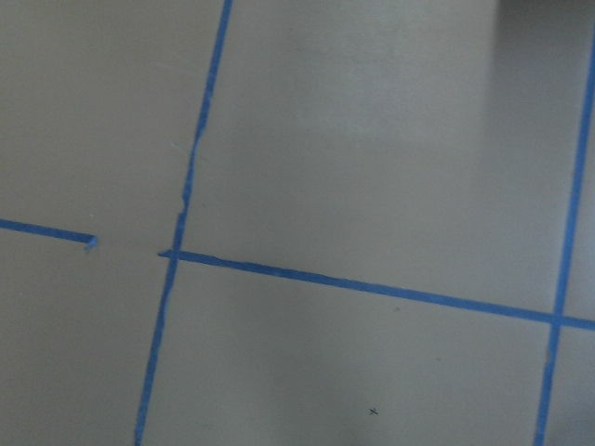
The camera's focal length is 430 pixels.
Input: Has pixel (x=428, y=281) got more than 300 millimeters of space between it and the camera?
Output: Yes.
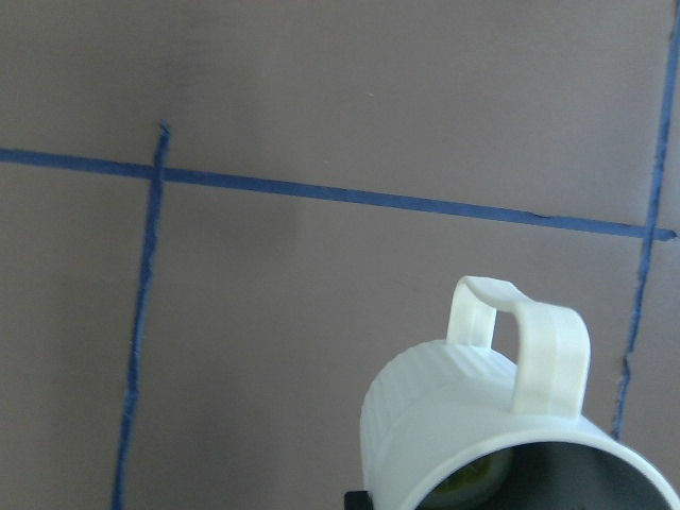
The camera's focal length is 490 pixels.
Input: Has pixel (x=498, y=135) got more than 900 millimeters of space between it and the camera?
Output: No.
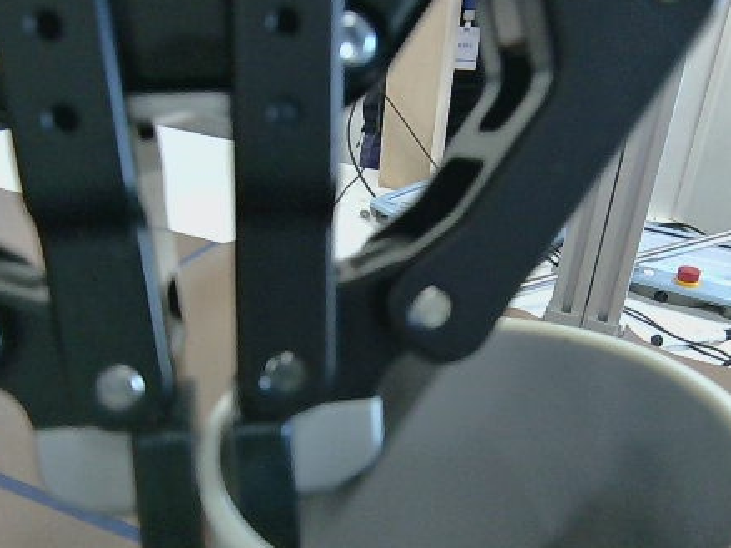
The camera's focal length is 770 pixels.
Input: Has pixel (x=212, y=15) got more than 44 millimeters of space between it and the camera?
Output: Yes.
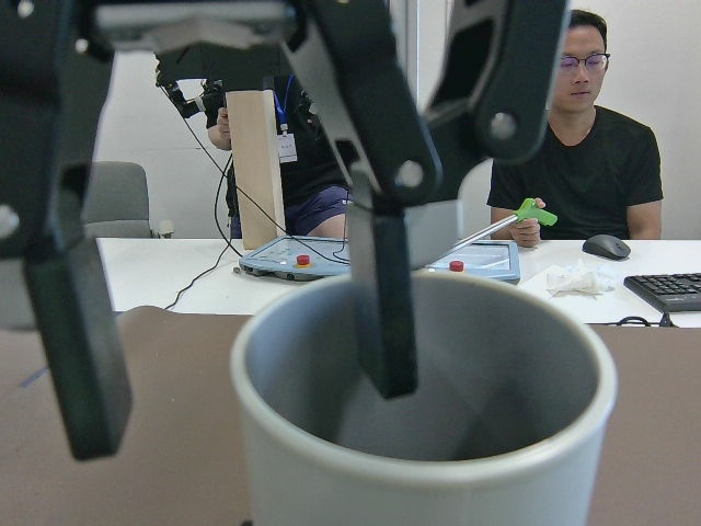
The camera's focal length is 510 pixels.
Input: Has pixel (x=172, y=444) got more than 600 millimeters of space between it and the camera?
Output: No.
